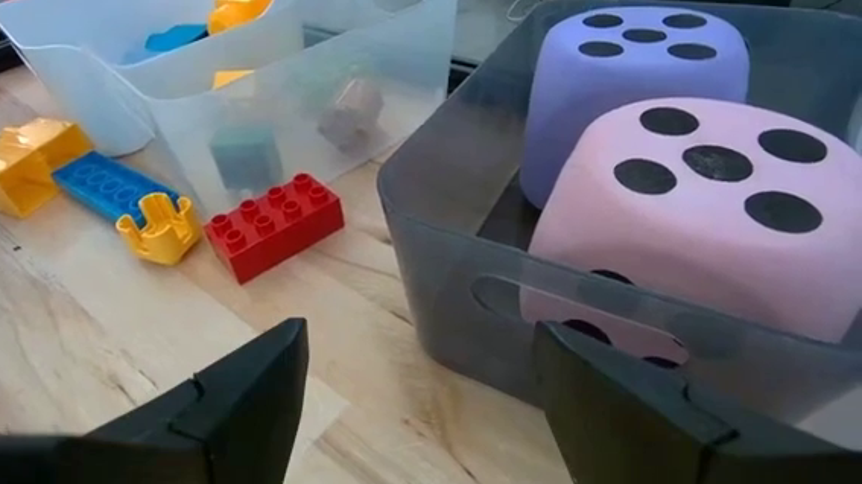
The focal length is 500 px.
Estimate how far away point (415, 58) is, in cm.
28.6
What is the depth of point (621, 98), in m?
0.189
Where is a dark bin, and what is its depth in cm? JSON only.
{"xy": [452, 283], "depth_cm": 15.4}
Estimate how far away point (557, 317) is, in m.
0.147
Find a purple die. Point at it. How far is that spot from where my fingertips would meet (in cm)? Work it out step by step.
Where the fingertips would meet: pixel (423, 338), depth ≈ 10.9 cm
Purple die: pixel (636, 84), depth ≈ 18.7 cm
Ahead = object depth − fingertip depth = 18.7 − 10.9 = 7.8 cm
Right of the fingertips ≈ 8.8 cm
Down from the fingertips ≈ -8.3 cm
Total distance = √(ahead² + right² + down²) = √(7.8² + 8.8² + (-8.3)²) = 14.4 cm
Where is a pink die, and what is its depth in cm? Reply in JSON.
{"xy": [712, 207], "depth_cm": 13.0}
